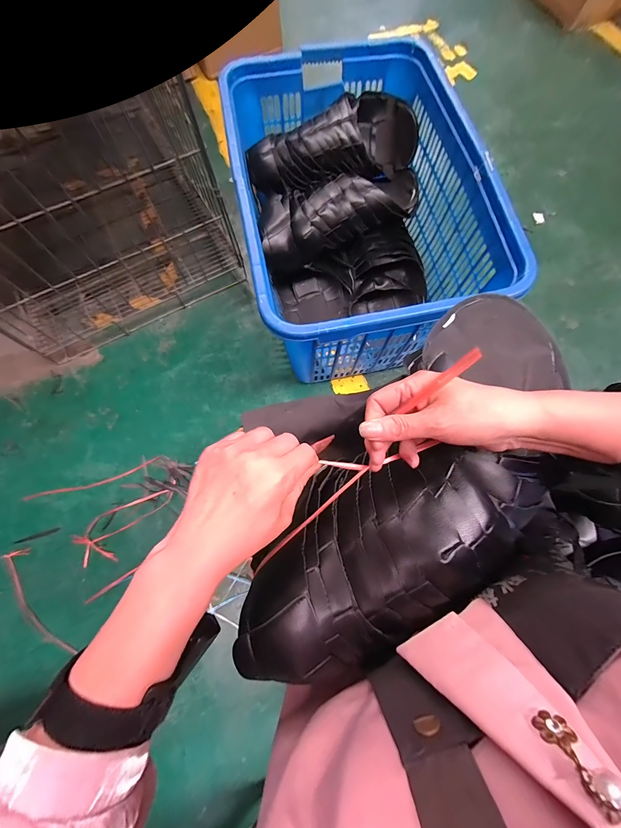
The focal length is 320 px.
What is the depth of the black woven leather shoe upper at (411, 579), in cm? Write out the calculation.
Opposite edges: (233, 662), (535, 472)
True span ≈ 32.4 cm
Span in the image = sqrt((535 - 233)^2 + (662 - 472)^2) = 357 px
Distance = focal length * true span / span in the image = 320 * 32.4 / 357 = 29.0 cm
